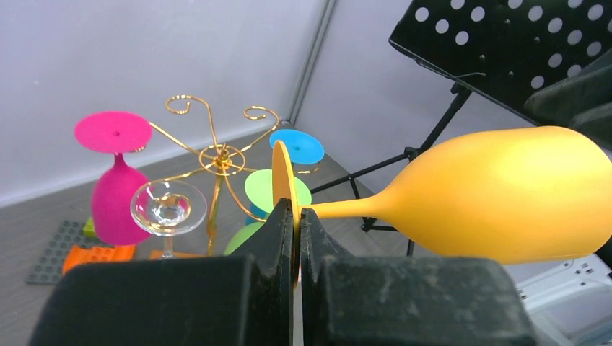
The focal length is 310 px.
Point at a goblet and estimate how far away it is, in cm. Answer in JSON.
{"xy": [169, 208], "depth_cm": 30.1}
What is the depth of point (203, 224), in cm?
69.6
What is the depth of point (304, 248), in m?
0.091
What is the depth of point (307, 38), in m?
0.954
